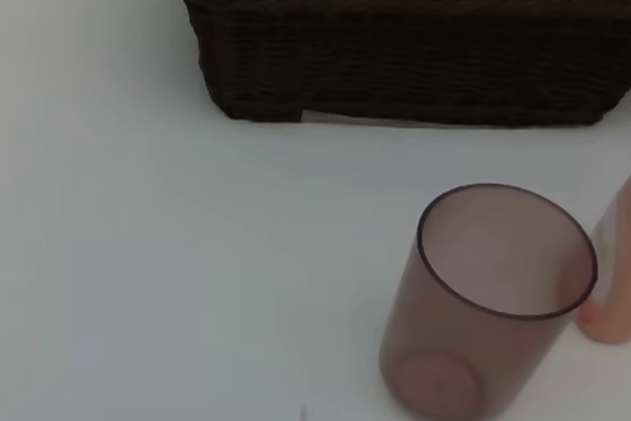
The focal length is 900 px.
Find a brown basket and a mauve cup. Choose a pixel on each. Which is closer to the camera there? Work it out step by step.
Brown basket: at (349, 35), depth ≈ 48.8 cm
Mauve cup: at (501, 263), depth ≈ 41.1 cm
Depths: 41.1 < 48.8
Closer: mauve cup
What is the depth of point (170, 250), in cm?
49.9
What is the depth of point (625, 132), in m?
0.57
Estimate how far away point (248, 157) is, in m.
0.55
